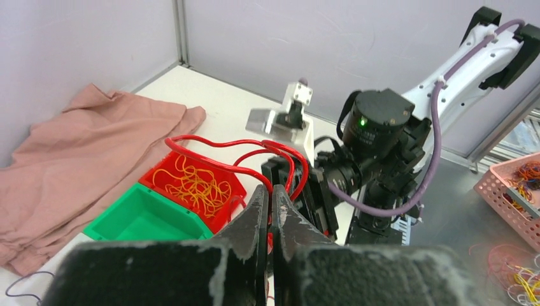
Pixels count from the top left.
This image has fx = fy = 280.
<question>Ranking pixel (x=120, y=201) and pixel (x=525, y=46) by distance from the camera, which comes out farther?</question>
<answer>pixel (x=120, y=201)</answer>
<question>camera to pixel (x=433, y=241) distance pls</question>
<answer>61.6 centimeters</answer>
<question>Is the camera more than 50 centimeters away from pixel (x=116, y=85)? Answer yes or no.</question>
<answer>yes</answer>
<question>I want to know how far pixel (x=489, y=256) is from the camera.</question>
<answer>60.8 centimeters</answer>
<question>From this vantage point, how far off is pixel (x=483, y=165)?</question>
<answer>81.9 centimeters</answer>
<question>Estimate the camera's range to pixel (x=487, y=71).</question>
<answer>37.4 centimeters</answer>
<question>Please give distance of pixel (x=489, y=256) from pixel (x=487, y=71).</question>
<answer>45.6 centimeters</answer>
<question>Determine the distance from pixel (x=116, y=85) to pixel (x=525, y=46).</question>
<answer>89.9 centimeters</answer>
